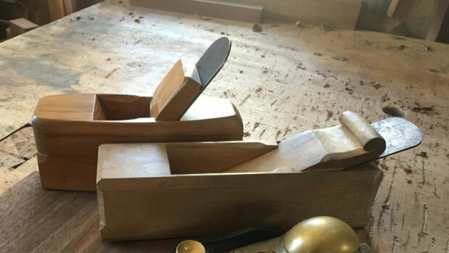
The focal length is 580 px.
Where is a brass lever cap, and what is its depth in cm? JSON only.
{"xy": [320, 240], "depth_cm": 43.7}
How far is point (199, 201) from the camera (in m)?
0.487
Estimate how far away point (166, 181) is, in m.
0.471
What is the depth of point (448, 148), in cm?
66.3
